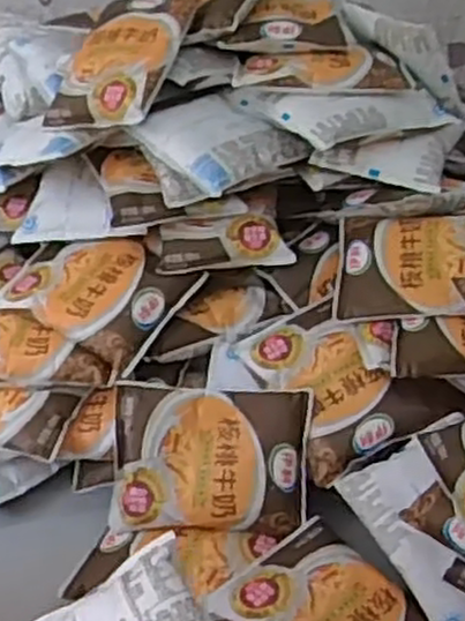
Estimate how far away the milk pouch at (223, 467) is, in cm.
57.5
